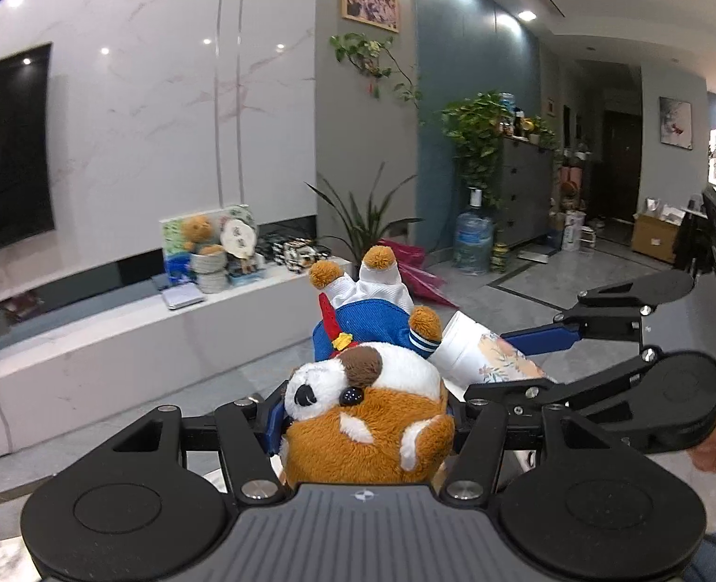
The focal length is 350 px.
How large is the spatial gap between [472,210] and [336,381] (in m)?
2.408

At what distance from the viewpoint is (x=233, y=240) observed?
1.345 meters

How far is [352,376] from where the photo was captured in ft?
0.332

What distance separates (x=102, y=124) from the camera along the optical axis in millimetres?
925

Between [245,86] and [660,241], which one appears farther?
[660,241]

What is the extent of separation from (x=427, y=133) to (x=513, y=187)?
2.584 ft

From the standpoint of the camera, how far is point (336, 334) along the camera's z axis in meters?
0.134

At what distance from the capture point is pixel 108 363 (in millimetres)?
970

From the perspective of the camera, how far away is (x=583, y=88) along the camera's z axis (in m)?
3.882

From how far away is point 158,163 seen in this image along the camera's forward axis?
1.133 meters

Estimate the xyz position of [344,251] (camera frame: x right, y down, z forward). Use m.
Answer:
(-0.072, -0.210, 1.844)

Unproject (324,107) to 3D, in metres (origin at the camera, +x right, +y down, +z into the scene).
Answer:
(-0.168, -0.906, 1.558)

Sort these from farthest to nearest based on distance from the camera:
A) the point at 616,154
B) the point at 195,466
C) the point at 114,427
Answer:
the point at 616,154 > the point at 114,427 > the point at 195,466

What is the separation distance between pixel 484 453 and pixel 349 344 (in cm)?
7.0

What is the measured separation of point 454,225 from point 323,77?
4.816 ft

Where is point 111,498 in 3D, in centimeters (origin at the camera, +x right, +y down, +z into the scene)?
(-4.9, 4.0, 4.7)

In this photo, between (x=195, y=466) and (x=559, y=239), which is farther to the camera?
(x=559, y=239)

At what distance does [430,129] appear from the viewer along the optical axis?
2069 mm

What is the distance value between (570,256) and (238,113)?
2878 mm

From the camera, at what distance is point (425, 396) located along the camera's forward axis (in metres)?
0.100

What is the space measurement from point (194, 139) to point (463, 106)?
178.1 cm

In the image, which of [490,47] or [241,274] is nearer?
[241,274]

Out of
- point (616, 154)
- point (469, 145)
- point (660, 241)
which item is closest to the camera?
point (469, 145)
